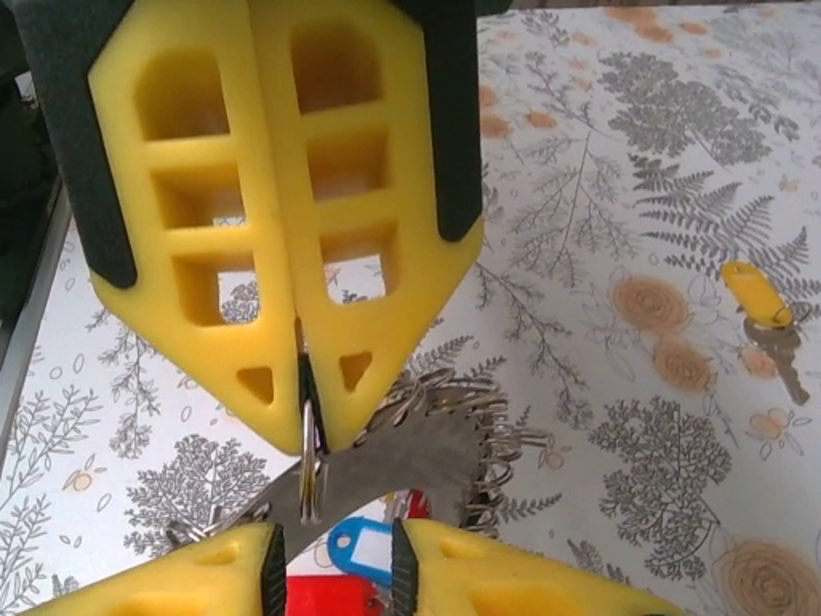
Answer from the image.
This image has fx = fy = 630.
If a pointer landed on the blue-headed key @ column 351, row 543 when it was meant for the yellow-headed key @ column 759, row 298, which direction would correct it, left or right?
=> right
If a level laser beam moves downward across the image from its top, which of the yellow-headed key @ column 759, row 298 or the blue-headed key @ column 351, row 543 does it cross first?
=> the yellow-headed key
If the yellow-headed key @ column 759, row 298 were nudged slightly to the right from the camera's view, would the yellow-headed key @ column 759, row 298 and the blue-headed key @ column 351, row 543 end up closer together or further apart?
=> further apart
